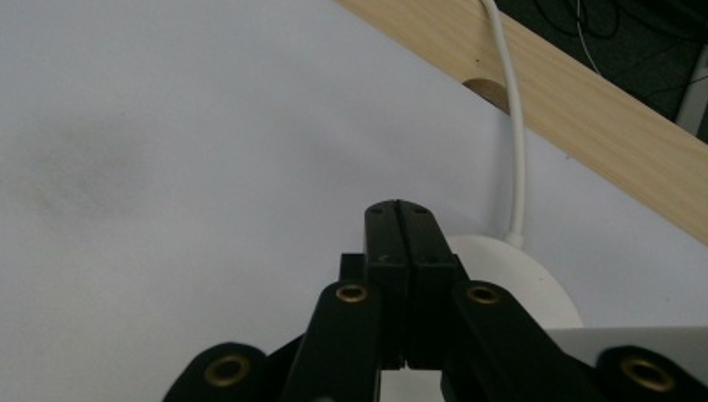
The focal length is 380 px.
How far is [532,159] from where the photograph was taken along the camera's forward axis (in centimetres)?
22.0

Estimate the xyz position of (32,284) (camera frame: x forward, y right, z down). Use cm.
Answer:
(15.7, -13.3, 3.5)

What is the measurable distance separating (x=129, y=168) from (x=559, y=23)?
134.7cm

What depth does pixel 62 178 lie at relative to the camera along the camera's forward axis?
173 millimetres

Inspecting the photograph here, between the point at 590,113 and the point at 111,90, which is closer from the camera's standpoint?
the point at 111,90

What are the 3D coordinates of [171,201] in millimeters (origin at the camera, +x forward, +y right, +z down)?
(178, -85, 0)

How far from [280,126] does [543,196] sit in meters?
0.149

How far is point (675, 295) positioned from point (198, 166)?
261 mm

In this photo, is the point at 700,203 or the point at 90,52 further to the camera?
the point at 700,203

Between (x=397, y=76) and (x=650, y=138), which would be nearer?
(x=397, y=76)

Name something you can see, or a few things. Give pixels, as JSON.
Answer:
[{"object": "cable passes", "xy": [483, 89]}, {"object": "white cable", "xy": [515, 140]}]

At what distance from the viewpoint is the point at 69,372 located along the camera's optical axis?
14.9cm

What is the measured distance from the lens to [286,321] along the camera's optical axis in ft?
0.552

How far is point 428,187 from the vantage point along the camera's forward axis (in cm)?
20.2

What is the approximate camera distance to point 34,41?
19.2 cm

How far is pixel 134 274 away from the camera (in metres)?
0.165

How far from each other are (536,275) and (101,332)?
0.183 meters

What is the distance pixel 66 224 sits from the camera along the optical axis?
0.547 feet
